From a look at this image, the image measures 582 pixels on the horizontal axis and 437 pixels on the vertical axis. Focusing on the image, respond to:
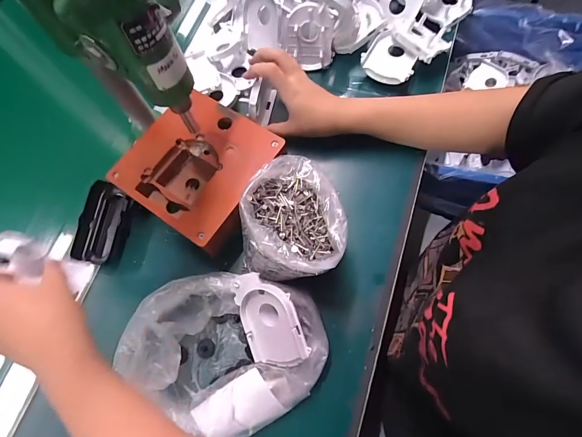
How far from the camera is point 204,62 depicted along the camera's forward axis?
1.567ft

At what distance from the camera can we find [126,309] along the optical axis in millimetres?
420

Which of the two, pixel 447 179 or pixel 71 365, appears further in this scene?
pixel 447 179

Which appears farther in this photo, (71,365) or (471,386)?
(71,365)

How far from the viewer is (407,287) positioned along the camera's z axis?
459mm

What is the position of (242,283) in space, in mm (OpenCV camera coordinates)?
(-52, 68, 360)

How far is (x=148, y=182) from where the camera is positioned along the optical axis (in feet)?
1.286

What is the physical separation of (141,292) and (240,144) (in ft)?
0.735

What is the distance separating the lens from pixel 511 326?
0.215 metres

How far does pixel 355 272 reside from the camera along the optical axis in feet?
1.312

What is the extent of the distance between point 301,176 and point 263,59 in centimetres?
17.4

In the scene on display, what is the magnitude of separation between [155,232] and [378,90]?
0.354 meters

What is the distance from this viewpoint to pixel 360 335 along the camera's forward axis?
0.372 meters

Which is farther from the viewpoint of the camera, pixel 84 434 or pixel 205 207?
pixel 205 207

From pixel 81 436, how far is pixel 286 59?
0.415 meters

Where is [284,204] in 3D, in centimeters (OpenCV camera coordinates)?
(-0.7, -1.4, 34.4)

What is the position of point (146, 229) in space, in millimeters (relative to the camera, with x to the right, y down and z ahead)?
(-182, 14, 429)

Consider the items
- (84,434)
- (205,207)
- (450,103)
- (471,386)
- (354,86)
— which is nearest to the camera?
(471,386)

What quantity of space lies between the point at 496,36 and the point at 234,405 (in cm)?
81.2

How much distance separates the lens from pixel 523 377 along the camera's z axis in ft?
0.622

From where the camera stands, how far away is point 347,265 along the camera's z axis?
15.91 inches

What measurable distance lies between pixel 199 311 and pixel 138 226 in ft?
0.462

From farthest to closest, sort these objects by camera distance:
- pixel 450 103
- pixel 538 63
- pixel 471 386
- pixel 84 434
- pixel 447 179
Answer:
pixel 538 63 > pixel 447 179 > pixel 450 103 > pixel 84 434 > pixel 471 386
